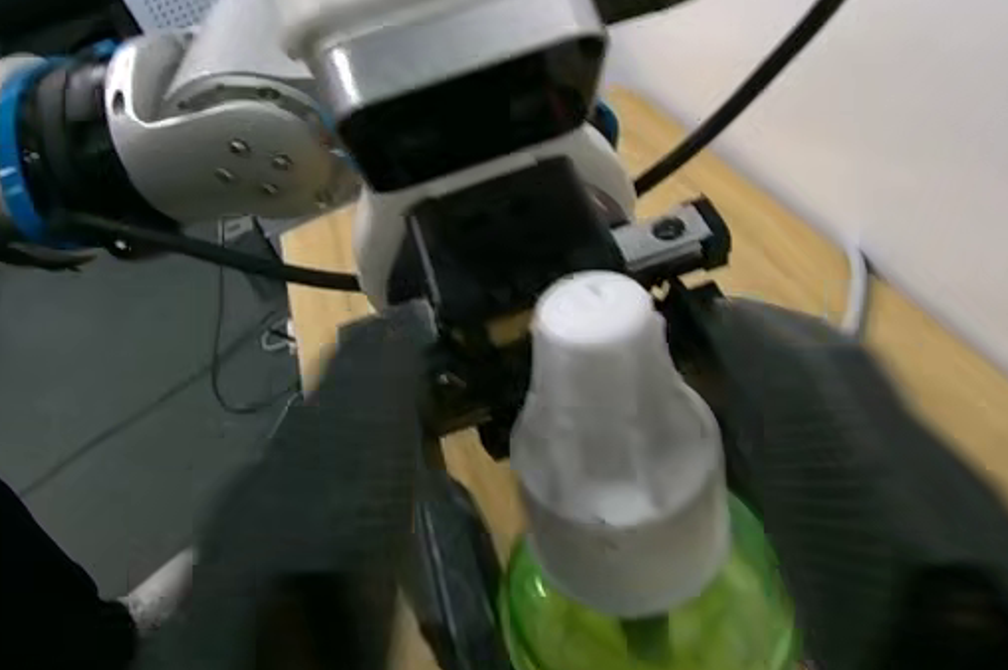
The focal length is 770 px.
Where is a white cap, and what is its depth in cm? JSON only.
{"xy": [614, 445], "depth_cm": 9.7}
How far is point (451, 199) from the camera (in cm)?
14.5
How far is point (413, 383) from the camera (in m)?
0.080
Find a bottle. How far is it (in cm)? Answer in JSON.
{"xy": [643, 603], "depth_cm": 10.5}
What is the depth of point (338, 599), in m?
0.062
